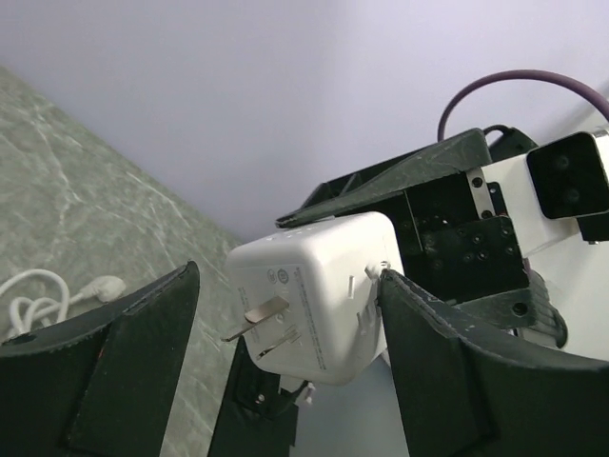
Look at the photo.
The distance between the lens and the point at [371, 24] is 61.3 cm.
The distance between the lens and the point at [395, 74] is 64.8 cm.
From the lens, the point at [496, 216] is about 21.1 cm away.
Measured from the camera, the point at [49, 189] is 53.4 cm away.
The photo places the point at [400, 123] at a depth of 68.9 cm.
